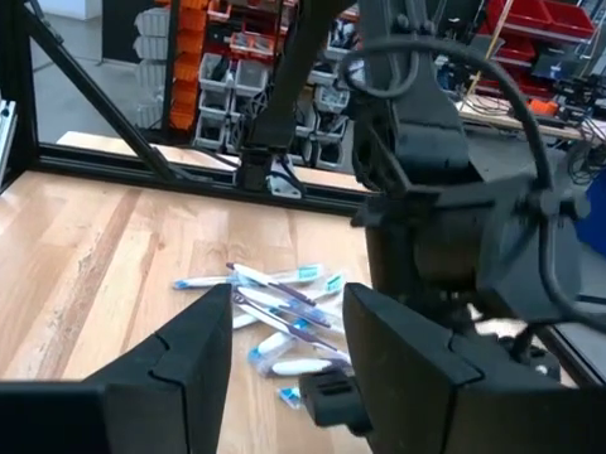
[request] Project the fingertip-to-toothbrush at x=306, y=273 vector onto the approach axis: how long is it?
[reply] Depth-wise, along the approach, the toothbrush at x=306, y=273 lies in front of the fingers by 0.379 metres.
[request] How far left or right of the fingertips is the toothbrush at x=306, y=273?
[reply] To be in line with the toothbrush at x=306, y=273, the fingertips should slide 0.063 metres right.
